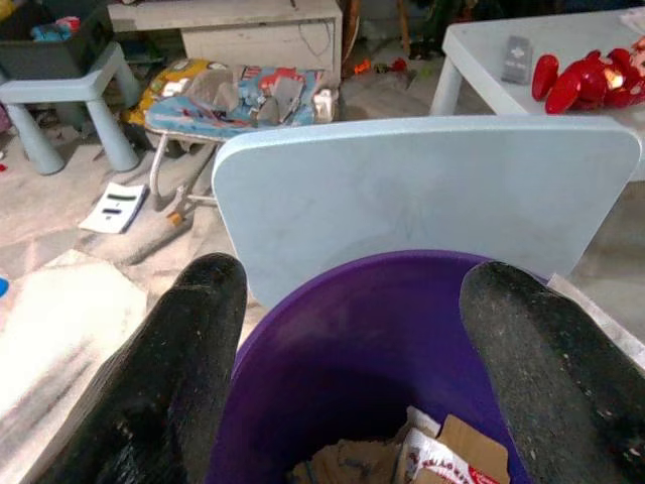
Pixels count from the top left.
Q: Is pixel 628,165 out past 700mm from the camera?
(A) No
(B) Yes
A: A
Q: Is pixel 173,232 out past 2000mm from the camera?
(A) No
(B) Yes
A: A
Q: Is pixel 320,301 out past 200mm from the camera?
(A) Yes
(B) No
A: A
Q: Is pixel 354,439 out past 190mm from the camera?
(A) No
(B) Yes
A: B
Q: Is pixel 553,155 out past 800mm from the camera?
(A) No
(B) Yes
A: A
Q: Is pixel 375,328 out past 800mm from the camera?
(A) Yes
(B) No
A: B
